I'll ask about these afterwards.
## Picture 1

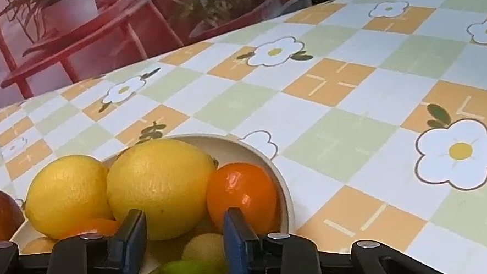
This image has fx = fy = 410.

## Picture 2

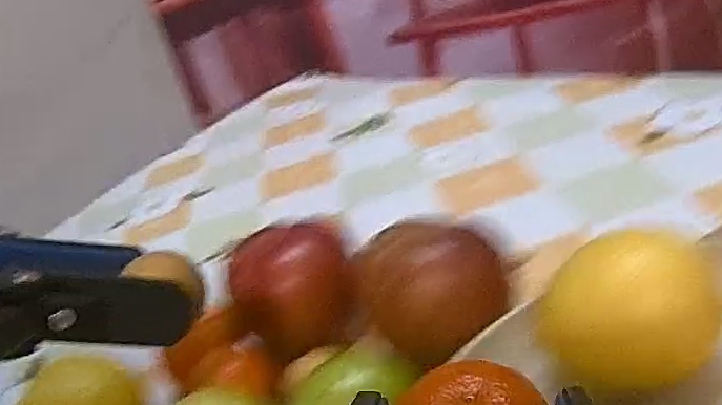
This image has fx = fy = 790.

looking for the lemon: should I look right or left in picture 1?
Left.
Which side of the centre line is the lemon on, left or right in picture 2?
Right.
